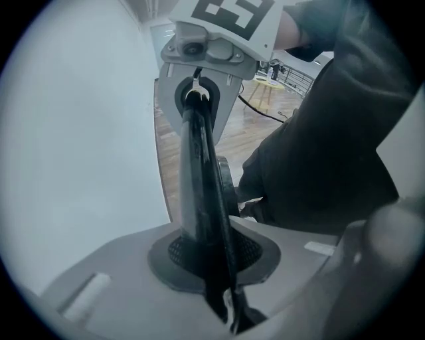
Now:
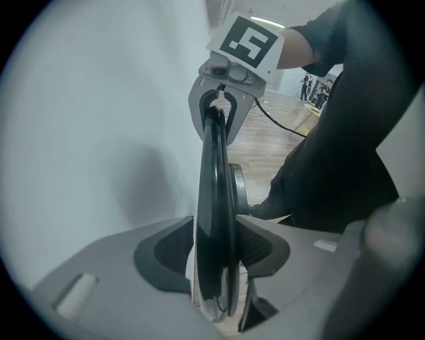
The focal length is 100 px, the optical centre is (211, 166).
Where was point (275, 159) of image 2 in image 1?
[233, 140]
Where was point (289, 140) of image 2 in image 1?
[244, 115]
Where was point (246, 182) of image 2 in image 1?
hidden
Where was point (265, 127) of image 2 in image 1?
hidden
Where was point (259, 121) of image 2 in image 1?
hidden
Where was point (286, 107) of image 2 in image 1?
hidden
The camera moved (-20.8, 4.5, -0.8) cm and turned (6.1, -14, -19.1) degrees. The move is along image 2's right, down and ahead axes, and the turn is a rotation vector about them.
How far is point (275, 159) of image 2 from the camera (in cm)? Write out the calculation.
In image 1: (233, 140)
Lens distortion: too large to triangulate
Depth by eye ≈ 131.8 cm
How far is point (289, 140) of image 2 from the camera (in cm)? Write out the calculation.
In image 1: (244, 115)
Lens distortion: too large to triangulate
Depth by eye ≈ 160.0 cm
